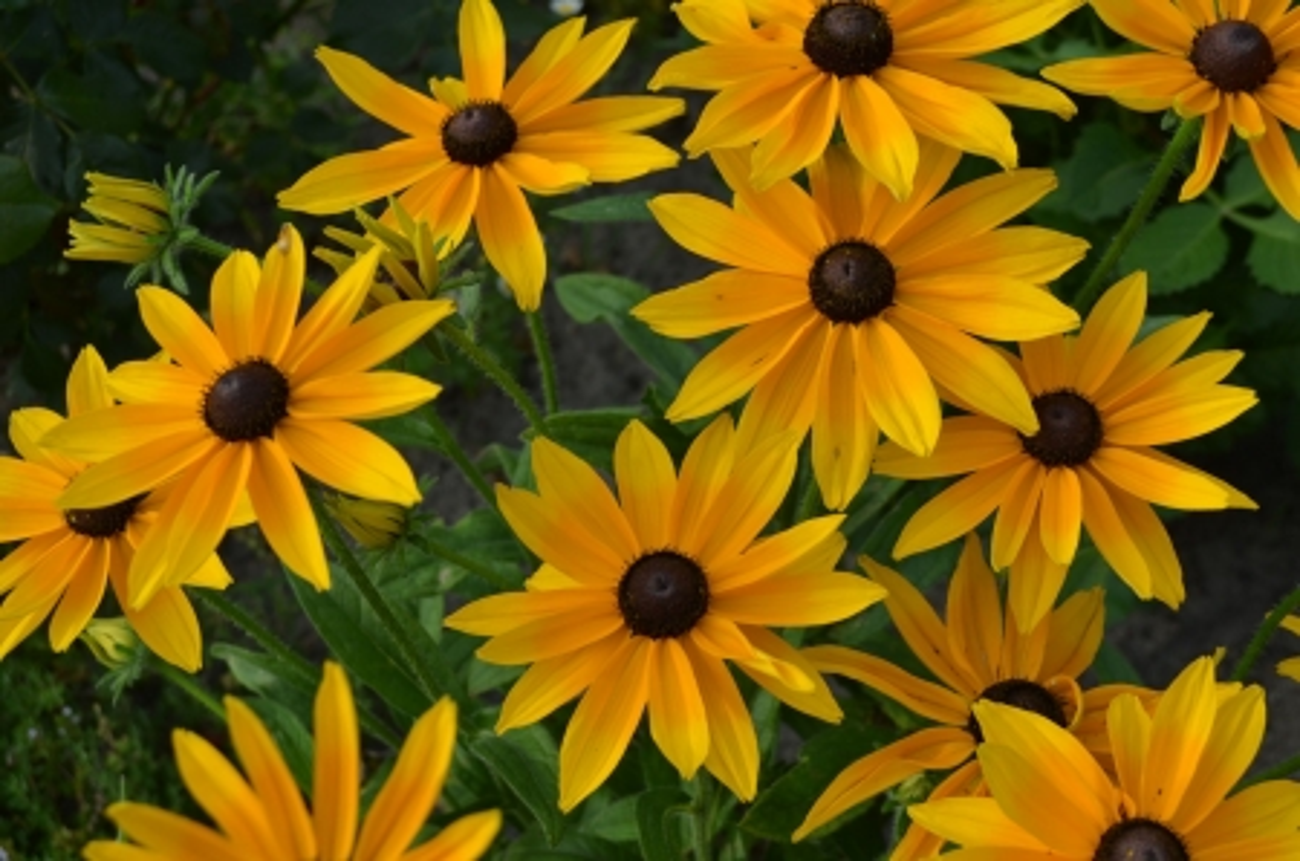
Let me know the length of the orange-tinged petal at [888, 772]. 4.0 cm
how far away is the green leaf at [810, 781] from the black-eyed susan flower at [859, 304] 11.4 cm
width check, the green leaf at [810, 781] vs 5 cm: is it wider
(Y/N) N
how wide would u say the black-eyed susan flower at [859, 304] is 8.8 cm
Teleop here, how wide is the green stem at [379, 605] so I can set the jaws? 0.3 cm
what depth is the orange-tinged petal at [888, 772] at 49.2 cm
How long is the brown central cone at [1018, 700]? 1.8 cm
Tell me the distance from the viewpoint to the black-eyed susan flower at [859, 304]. 48.1 cm
